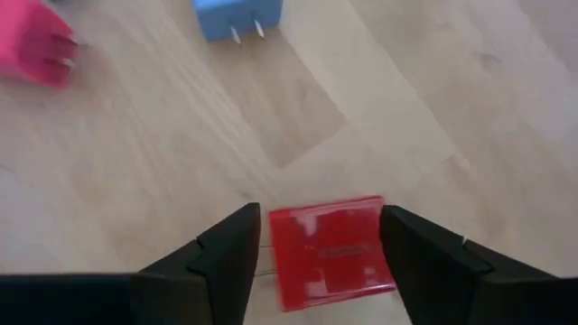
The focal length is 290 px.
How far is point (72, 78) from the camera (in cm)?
15.8
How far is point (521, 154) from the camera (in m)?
0.180
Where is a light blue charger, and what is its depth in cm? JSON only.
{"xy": [229, 18], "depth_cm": 15.2}
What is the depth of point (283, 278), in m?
0.140
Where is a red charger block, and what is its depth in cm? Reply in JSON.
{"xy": [330, 258], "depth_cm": 14.2}
